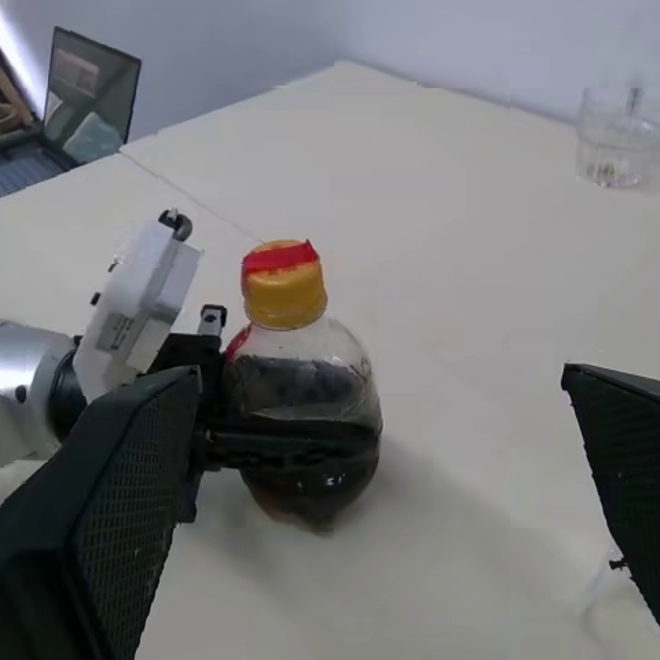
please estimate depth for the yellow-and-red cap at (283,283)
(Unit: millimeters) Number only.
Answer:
194
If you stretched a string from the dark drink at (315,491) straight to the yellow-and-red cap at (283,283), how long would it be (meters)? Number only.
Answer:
0.099
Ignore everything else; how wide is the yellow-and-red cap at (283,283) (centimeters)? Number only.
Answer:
3.0
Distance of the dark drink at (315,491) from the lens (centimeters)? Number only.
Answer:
23.9
